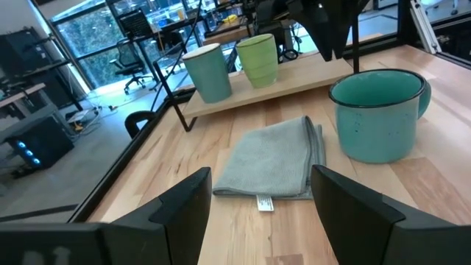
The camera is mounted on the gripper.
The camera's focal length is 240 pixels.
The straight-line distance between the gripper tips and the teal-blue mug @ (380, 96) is 0.320 metres.
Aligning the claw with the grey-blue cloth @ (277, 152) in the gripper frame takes 0.052 metres to the right and 0.103 metres down.
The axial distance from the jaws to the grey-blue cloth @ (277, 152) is 0.260 metres.
